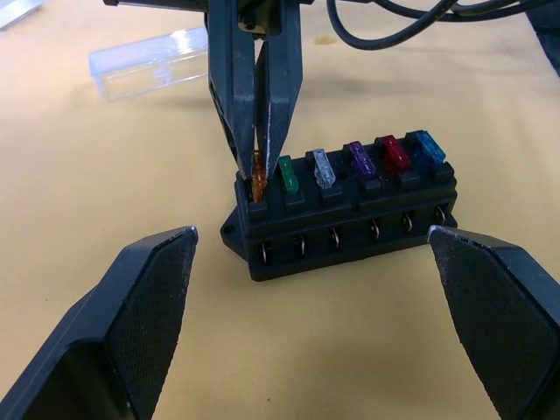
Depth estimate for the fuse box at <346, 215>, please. ~5.8 in
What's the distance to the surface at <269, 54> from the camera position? ~5.2 in
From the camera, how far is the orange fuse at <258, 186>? ~5.5 in
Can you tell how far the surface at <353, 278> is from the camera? ~6.0 in
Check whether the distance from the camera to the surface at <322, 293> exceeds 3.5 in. yes
